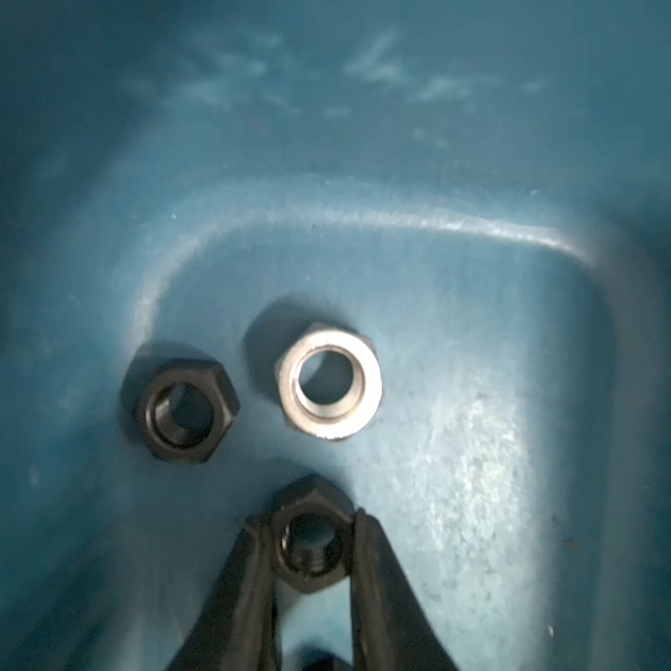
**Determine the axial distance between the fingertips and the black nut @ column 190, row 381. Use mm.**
8 millimeters

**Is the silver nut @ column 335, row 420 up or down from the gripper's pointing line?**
up

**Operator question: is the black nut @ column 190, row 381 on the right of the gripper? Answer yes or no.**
no

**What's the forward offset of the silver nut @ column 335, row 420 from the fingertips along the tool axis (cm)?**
0.6 centimeters

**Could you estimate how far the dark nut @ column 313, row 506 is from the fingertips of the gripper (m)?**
0.013 meters

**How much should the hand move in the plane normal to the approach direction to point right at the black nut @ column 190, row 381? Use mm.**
left by 28 millimeters, up by 40 millimeters

